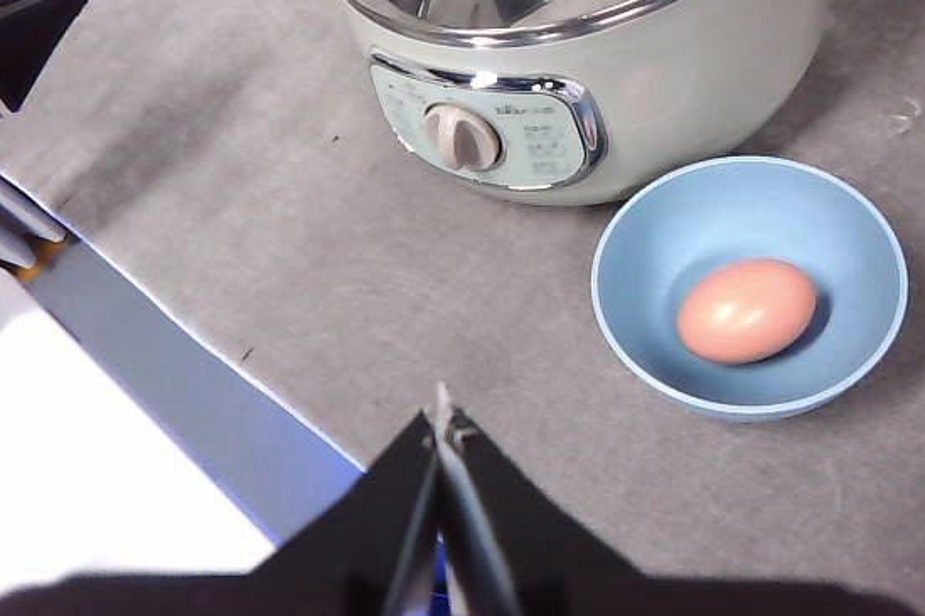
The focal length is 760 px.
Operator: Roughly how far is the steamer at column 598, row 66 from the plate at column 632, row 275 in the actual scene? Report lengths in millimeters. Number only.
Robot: 101
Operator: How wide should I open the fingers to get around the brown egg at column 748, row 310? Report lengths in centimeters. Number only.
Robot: 5.9
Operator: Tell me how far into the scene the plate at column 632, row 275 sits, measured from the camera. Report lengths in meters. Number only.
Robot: 0.355
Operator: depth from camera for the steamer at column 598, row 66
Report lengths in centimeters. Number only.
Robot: 30.4
